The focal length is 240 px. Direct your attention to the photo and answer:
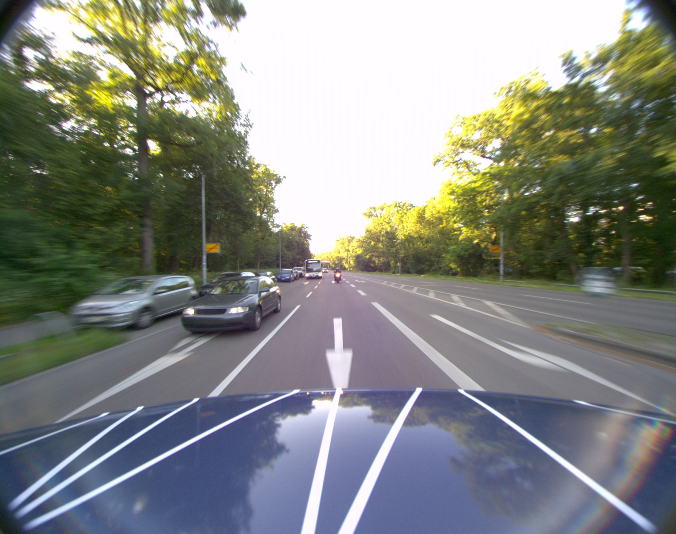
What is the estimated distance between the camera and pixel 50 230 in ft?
33.2

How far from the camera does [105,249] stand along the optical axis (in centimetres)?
1219

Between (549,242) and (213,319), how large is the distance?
85.8 ft

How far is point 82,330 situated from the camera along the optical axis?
5192 mm

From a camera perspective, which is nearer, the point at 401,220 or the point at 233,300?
the point at 233,300

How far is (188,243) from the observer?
1882 cm

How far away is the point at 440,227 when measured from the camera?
1740 inches

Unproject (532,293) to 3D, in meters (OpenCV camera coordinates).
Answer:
(10.70, 1.32, 13.17)

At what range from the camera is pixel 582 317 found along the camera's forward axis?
7.17m

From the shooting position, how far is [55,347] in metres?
5.19

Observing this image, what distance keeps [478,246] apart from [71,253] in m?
33.5

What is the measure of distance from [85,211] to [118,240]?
3875 millimetres

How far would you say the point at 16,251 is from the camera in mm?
8203

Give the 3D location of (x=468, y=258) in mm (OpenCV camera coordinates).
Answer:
(15008, -1260, 27652)

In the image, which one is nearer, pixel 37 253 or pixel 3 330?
pixel 3 330

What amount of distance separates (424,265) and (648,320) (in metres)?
34.3

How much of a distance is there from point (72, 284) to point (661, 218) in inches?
1018

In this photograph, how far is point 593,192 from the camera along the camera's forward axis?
11469 mm

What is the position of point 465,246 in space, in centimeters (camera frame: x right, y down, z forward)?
(1454, -263, 2730)

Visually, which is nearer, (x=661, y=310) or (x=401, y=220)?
(x=661, y=310)

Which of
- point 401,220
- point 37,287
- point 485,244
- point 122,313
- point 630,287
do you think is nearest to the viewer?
point 122,313

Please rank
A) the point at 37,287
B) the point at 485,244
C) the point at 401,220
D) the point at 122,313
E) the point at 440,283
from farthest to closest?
1. the point at 401,220
2. the point at 485,244
3. the point at 440,283
4. the point at 37,287
5. the point at 122,313

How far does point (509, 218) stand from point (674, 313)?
10.2m
